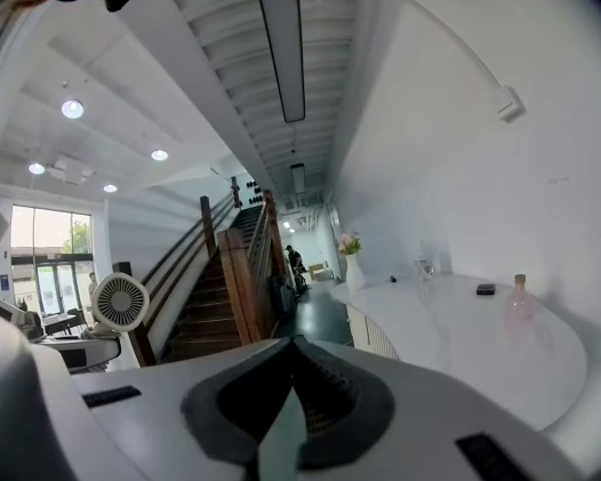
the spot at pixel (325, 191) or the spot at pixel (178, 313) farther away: spot at pixel (325, 191)
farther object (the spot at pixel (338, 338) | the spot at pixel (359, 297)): spot at pixel (338, 338)
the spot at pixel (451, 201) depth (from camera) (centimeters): 66
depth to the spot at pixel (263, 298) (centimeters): 184
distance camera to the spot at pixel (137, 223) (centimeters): 164
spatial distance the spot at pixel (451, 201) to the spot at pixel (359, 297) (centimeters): 64
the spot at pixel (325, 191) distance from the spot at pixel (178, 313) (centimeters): 371
